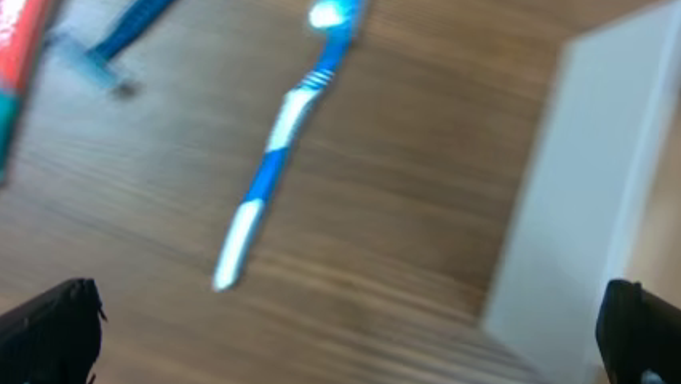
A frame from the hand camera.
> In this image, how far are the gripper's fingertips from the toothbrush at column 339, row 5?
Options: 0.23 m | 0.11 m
0.23 m
